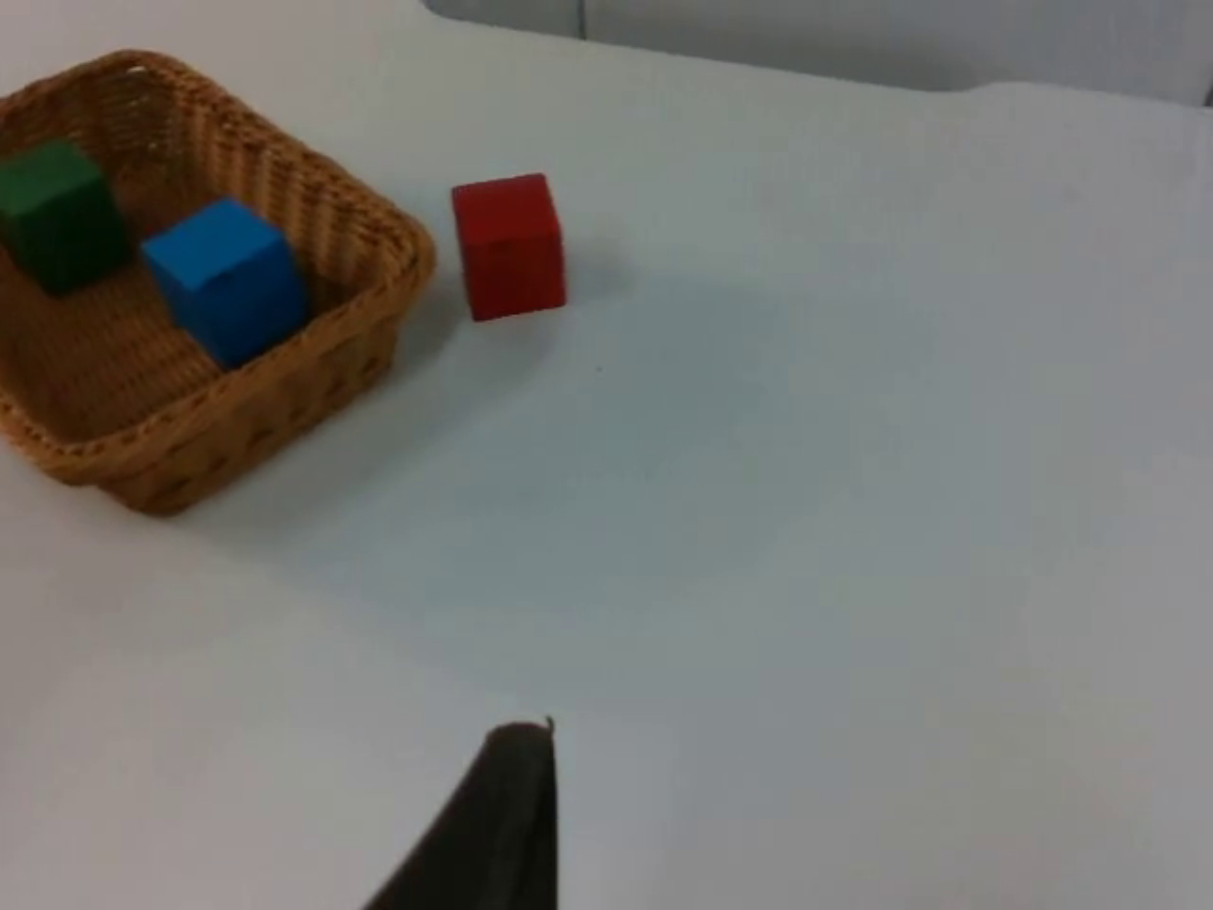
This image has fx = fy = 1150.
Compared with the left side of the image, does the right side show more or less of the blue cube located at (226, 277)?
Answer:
less
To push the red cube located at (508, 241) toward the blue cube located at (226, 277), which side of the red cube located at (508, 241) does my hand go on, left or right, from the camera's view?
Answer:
right
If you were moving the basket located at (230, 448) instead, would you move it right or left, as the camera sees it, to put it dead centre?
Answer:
right
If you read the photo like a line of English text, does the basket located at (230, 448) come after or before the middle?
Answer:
before
